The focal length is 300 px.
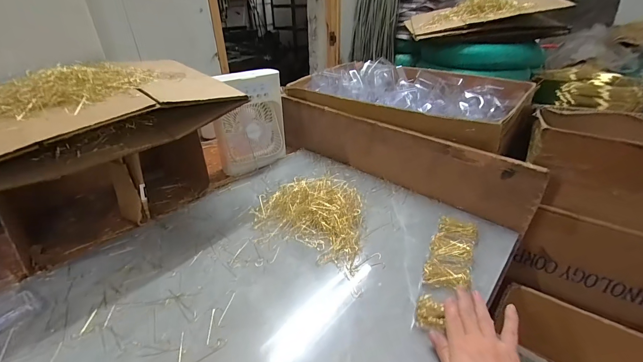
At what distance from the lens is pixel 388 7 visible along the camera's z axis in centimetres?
152.5

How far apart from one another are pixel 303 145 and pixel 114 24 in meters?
0.61

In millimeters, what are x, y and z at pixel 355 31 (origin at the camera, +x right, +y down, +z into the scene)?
(181, -794, 1610)

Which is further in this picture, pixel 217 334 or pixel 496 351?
pixel 217 334

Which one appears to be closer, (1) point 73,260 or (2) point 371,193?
(1) point 73,260

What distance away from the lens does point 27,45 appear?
2.048 feet

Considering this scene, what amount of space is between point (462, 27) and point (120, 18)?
44.72 inches

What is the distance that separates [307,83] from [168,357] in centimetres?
77.9

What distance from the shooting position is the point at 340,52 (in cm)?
163.3

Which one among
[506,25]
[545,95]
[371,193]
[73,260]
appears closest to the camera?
[73,260]

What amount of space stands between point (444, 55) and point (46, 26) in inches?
51.97

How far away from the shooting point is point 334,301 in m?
0.47

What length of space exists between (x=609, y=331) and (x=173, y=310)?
2.369ft

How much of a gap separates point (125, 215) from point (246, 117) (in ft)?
1.20

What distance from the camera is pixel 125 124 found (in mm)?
555

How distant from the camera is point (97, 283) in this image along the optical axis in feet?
1.67

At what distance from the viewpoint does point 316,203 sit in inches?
25.28

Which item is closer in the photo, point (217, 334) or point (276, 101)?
point (217, 334)

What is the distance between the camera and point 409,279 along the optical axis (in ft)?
1.67

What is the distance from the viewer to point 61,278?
51.8 centimetres

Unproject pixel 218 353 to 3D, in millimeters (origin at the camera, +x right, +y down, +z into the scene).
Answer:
(-139, 233, 410)

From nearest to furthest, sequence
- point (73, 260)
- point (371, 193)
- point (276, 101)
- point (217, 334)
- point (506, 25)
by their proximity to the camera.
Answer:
point (217, 334) → point (73, 260) → point (371, 193) → point (276, 101) → point (506, 25)

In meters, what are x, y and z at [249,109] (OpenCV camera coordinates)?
(-0.194, -0.191, 0.812)
